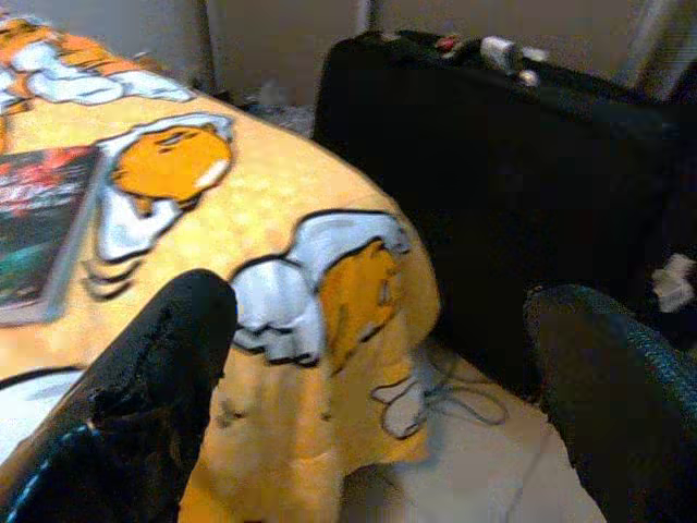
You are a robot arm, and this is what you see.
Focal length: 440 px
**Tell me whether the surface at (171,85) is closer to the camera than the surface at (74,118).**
Nope.

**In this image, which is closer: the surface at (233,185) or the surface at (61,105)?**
surface at (233,185)

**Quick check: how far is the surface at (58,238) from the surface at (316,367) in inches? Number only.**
9.3

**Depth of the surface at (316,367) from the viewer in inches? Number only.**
16.2

